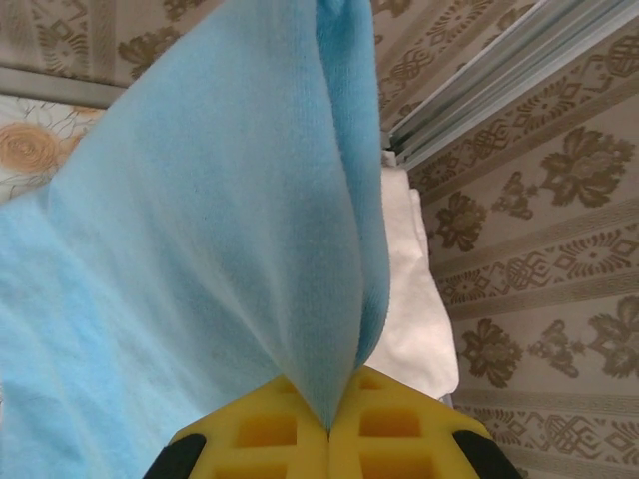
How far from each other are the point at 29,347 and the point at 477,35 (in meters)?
0.405

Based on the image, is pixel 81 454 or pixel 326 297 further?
pixel 81 454

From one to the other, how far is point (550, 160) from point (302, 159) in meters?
0.343

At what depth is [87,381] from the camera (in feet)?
0.707

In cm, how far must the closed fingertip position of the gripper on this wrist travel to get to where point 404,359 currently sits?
26.6

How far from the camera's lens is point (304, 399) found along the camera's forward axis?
0.072 metres

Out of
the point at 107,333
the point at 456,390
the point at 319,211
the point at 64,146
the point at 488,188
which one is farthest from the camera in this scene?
the point at 456,390

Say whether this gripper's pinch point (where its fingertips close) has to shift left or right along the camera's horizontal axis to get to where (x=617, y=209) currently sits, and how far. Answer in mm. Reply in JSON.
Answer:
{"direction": "right", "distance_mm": 223}

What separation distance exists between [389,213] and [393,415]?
12.83 inches

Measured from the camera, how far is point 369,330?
0.081 m

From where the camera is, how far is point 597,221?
305 mm

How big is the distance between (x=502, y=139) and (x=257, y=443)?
15.41 inches

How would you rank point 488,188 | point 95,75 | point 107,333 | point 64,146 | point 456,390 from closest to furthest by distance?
point 107,333 < point 64,146 < point 95,75 < point 488,188 < point 456,390

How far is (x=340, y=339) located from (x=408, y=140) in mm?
421

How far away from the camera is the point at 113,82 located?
33.1 cm

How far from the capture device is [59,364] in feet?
0.716

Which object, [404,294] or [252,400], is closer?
[252,400]

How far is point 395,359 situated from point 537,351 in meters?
0.130

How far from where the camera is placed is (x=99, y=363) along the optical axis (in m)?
0.212

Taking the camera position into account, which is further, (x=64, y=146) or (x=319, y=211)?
(x=64, y=146)

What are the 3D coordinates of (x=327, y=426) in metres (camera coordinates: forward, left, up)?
(0.065, -0.001, -0.031)

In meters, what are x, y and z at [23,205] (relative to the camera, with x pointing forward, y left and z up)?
(0.219, 0.170, 0.019)

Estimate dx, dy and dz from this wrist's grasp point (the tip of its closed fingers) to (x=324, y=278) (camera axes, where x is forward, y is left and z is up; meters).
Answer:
(-0.023, 0.001, 0.028)

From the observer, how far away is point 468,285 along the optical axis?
0.418 metres

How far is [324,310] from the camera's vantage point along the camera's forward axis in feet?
0.231

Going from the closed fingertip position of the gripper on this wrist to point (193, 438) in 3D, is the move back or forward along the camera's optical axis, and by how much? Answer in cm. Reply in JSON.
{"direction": "back", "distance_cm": 3.1}

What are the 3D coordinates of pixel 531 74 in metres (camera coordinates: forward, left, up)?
(0.346, -0.188, 0.148)
